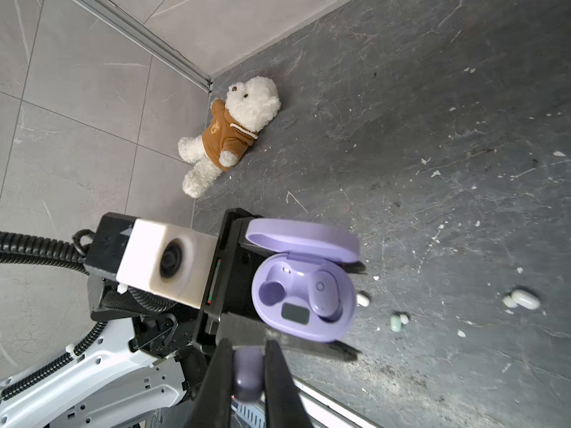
Query: How far away from the viewer does pixel column 131, row 59 sit (m)?
Result: 0.630
Query: What's the z-distance of the seated earbud seen at column 325, row 292 from the camera (m)?
Result: 0.127
Query: Find the depth of the open lilac charging case seen at column 303, row 297. Measure in m.
Result: 0.134
Query: What depth does the camera see pixel column 247, row 278 at (m)?
Result: 0.171
